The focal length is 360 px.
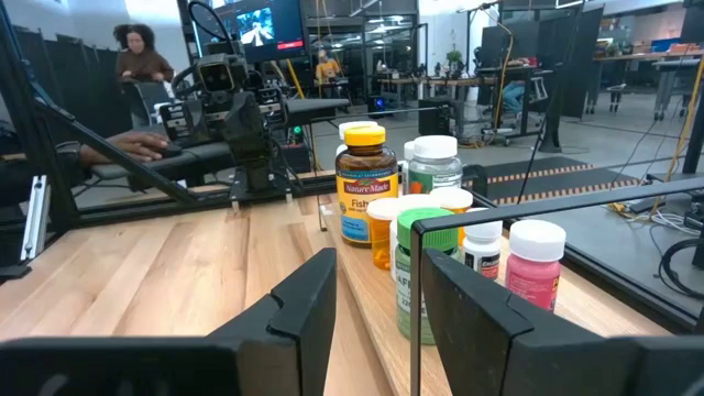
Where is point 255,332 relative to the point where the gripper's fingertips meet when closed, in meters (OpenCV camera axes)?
(-0.026, 0.003, -0.051)

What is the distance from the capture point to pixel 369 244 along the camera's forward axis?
16.76 inches

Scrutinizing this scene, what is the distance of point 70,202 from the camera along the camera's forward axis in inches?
25.98

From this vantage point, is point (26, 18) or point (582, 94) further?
point (582, 94)

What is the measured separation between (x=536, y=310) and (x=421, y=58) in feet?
18.009

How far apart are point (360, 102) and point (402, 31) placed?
3.761 ft

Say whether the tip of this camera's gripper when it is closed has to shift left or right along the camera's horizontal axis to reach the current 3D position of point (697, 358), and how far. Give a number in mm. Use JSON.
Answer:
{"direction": "right", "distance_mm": 23}

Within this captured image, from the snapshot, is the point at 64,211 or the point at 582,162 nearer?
the point at 64,211

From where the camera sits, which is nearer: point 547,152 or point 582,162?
point 582,162

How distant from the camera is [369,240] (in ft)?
1.360

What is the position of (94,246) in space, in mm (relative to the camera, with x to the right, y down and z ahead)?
(-420, 77, 581)

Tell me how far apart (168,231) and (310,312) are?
639 millimetres

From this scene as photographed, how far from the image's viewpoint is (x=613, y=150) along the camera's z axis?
3626 millimetres

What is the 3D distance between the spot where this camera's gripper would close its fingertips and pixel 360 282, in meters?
0.255

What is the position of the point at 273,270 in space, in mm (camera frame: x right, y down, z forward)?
(-102, 93, 478)

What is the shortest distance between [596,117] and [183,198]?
6151mm

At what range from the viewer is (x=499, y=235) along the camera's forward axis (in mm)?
330

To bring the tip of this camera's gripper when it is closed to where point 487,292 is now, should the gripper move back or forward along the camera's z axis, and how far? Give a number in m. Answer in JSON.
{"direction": "back", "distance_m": 0.034}

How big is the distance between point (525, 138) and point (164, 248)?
15.427 ft

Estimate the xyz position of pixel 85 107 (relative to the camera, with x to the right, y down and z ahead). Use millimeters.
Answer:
(-2924, -1030, 3906)

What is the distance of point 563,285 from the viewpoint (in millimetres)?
398

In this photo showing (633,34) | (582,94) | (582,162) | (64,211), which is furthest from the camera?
(633,34)

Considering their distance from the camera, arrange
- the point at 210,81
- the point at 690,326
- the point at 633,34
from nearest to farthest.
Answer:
1. the point at 690,326
2. the point at 210,81
3. the point at 633,34

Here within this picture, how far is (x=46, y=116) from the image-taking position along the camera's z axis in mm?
606

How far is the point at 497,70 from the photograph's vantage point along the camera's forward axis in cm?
405.4

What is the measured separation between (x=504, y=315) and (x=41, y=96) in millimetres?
794

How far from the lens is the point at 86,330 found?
38.1 cm
